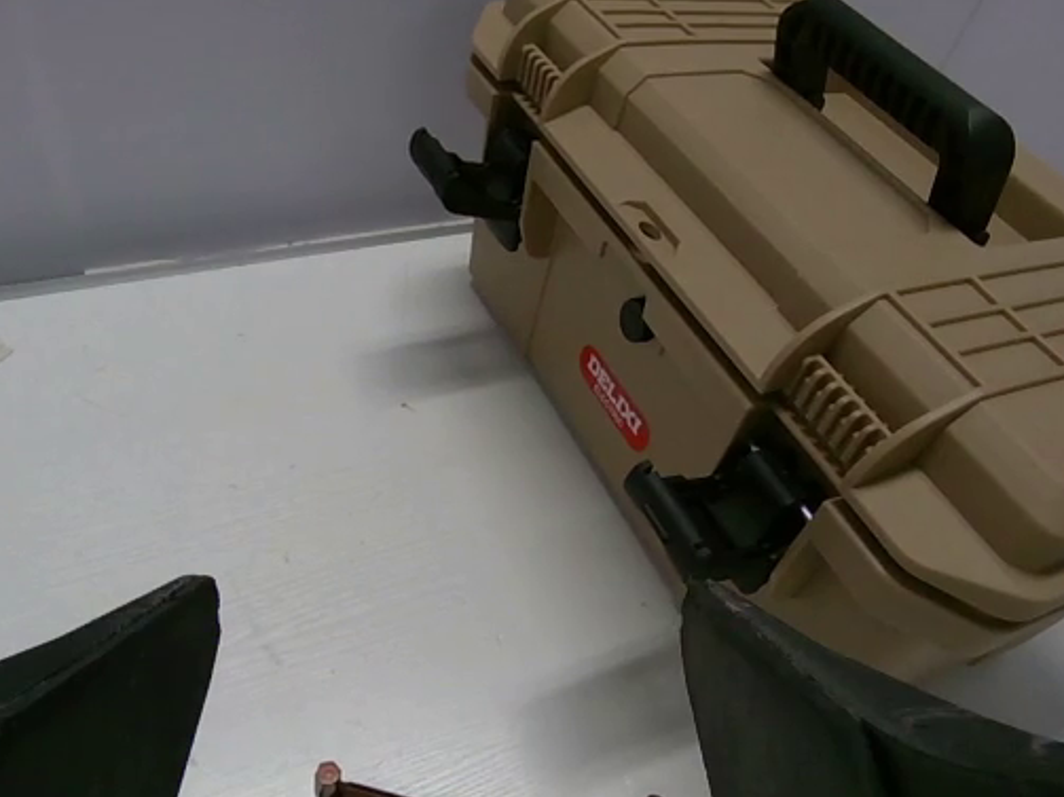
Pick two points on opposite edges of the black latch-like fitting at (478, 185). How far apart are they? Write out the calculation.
Actual span: about 5.5 cm
Endpoints: (429, 181), (524, 190)
Span in pixels = sqrt((524 - 429)^2 + (190 - 181)^2) = 95 px
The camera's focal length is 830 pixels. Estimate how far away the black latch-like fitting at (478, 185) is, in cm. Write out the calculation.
Distance = focal length * actual span / span in pixels = 830 * 5.5 / 95 = 48.1 cm
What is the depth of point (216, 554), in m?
0.459
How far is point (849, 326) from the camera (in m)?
0.318
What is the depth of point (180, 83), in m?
0.536
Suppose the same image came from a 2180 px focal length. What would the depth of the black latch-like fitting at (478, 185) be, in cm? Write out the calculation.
Distance = focal length * actual span / span in pixels = 2180 * 5.5 / 95 = 126.2 cm
